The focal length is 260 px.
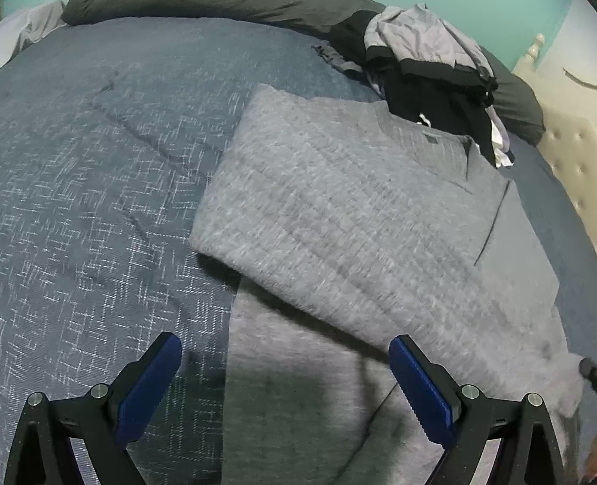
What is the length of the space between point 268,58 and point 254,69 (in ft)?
0.24

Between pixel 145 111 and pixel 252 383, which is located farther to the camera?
pixel 145 111

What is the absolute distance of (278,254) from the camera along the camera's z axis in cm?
14.1

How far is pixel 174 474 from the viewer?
0.09 meters

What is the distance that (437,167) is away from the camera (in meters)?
0.31

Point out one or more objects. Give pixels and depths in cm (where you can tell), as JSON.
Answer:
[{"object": "grey sweater", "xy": [352, 231]}, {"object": "bed", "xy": [69, 205], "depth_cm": 14.4}]

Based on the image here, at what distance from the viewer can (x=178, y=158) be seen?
0.644 ft

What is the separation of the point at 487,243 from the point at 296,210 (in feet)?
0.78

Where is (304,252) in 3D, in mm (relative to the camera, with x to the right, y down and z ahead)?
(3, 5, 147)

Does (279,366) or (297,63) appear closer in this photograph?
(279,366)

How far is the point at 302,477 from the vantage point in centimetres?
10.0

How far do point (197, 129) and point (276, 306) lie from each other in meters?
0.18

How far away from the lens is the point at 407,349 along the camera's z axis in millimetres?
97

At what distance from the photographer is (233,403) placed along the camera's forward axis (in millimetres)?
117

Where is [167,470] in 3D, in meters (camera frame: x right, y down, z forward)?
(-0.069, 0.122, 0.089)

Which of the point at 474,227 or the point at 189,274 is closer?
the point at 189,274

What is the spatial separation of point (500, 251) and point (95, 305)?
1.288 feet

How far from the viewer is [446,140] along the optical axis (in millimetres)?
347
